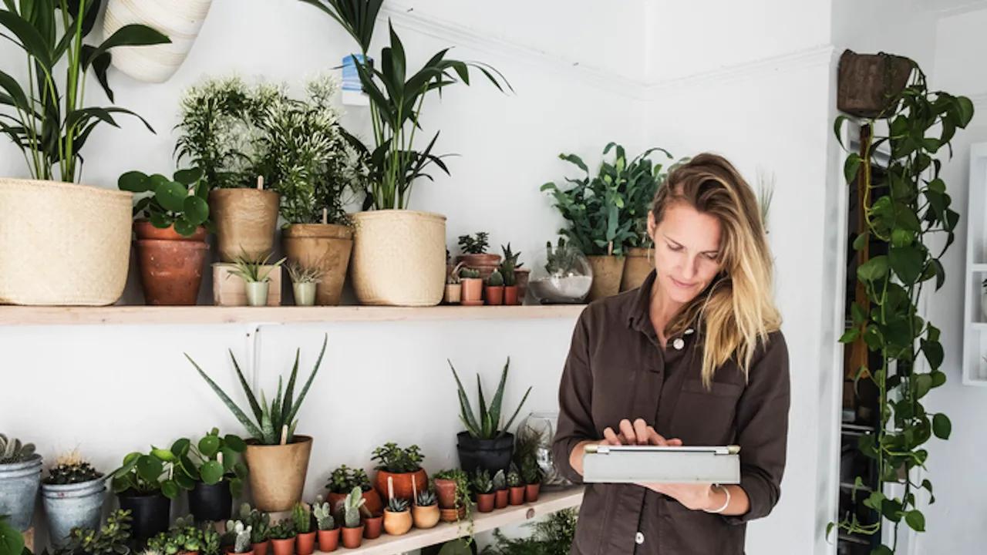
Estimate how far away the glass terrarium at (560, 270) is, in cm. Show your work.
Endpoints: (561, 236), (561, 304)
Real size ~ 22.3 cm
Size in pixels = 304 - 236 = 68 px
Focal length ~ 750 px
Distance = focal length * real size / size in pixels = 750 * 22.3 / 68 = 246.0 cm
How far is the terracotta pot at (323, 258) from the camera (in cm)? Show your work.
Endpoints: (318, 223), (319, 305)
Real size ~ 20.3 cm
Size in pixels = sqrt((319 - 318)**2 + (305 - 223)**2) = 82 px
Distance = focal length * real size / size in pixels = 750 * 20.3 / 82 = 185.7 cm
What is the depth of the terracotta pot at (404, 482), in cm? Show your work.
Endpoints: (373, 484), (428, 484)
Real size ~ 14.9 cm
Size in pixels = 428 - 373 = 55 px
Distance = focal length * real size / size in pixels = 750 * 14.9 / 55 = 203.2 cm
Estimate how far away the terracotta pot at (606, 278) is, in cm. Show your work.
Endpoints: (603, 255), (603, 298)
Real size ~ 15.1 cm
Size in pixels = 298 - 255 = 43 px
Distance = focal length * real size / size in pixels = 750 * 15.1 / 43 = 263.4 cm
